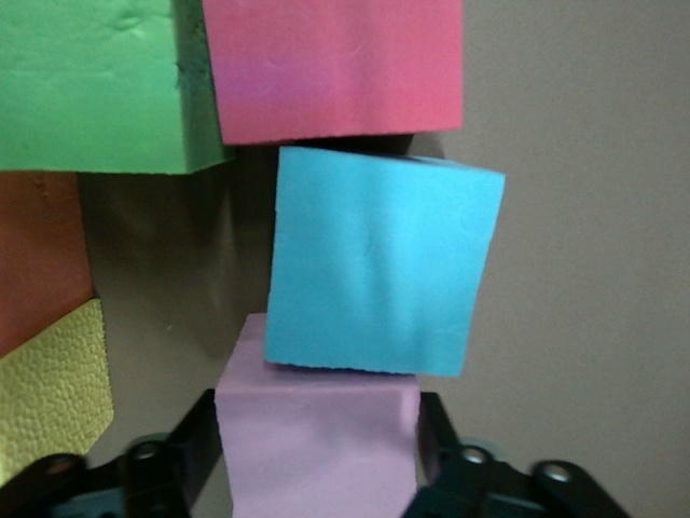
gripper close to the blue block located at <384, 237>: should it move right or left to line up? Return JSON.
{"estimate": "right"}
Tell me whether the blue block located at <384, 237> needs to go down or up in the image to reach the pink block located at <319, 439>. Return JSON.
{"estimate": "down"}
